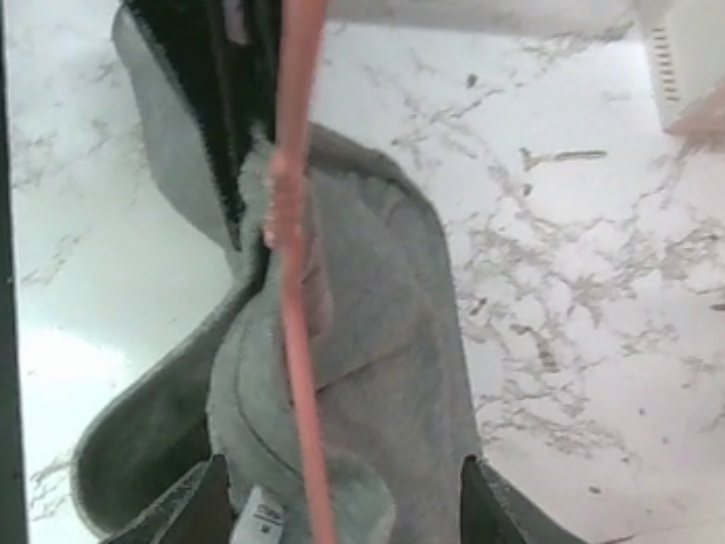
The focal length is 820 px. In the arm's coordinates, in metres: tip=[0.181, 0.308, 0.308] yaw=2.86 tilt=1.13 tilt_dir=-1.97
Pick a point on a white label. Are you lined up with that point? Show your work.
White label: at (259, 532)
Where the gripper would land if it went straight down: (277, 516)
Gap right in the picture ≈ -0.004 m
Gap up in the picture ≈ -0.003 m
Picture right, in the arm's axes = (cos(yaw), sin(yaw)) = (cos(2.86), sin(2.86)) = (-0.961, 0.278)
Picture up, in the arm's axes = (-sin(yaw), cos(yaw)) = (-0.278, -0.961)
Move = gap right * picture right + gap up * picture up = -0.004 * (-0.961, 0.278) + (-0.003) * (-0.278, -0.961) = (0.005, 0.002) m
New position = tip + move = (0.181, 0.308) + (0.005, 0.002) = (0.186, 0.310) m
Distance to move = sqrt(0.005^2 + 0.002^2) = 0.005 m
Lined up (within 0.02 m)? 0.005 < 0.02, so yes
